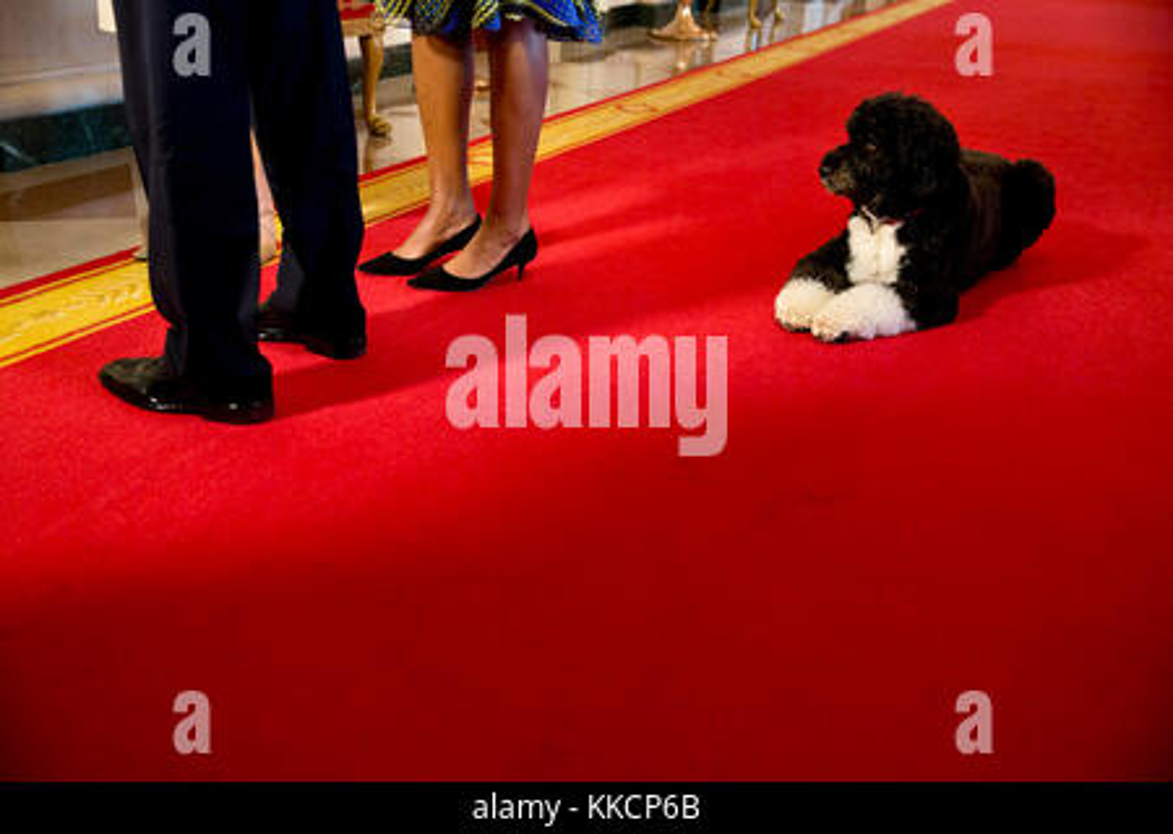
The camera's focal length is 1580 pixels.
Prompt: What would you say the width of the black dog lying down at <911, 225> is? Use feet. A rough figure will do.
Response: The black dog lying down at <911, 225>: about 1 foot.

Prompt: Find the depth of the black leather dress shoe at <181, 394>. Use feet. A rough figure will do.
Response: It's roughly 8 feet from the lens.

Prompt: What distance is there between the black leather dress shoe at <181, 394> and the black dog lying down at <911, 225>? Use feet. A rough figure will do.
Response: Roughly 4 feet.

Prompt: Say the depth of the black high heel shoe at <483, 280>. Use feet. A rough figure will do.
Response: Approximately 10 feet.

